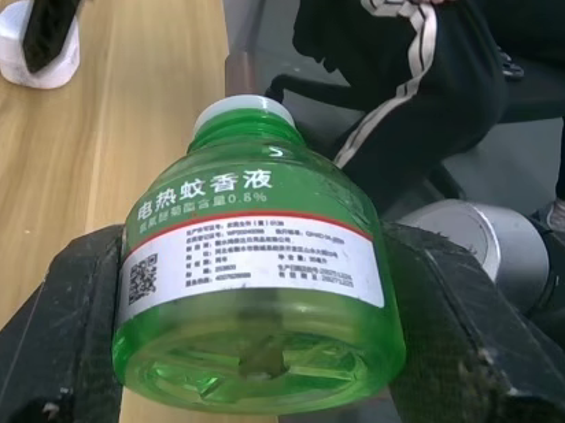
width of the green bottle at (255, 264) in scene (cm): 3.8
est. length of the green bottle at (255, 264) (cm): 5.8
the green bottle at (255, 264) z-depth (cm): 6.6
